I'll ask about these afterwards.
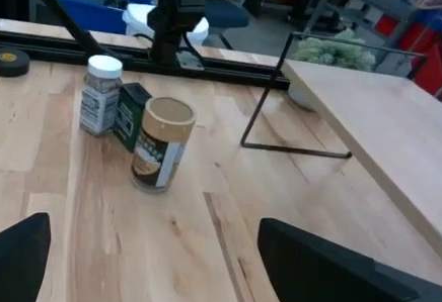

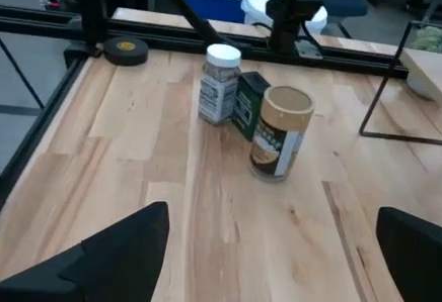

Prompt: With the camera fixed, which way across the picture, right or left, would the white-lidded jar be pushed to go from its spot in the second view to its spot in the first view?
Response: left

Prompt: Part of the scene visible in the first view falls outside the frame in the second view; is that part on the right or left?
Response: right

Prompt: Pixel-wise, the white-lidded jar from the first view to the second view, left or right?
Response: right

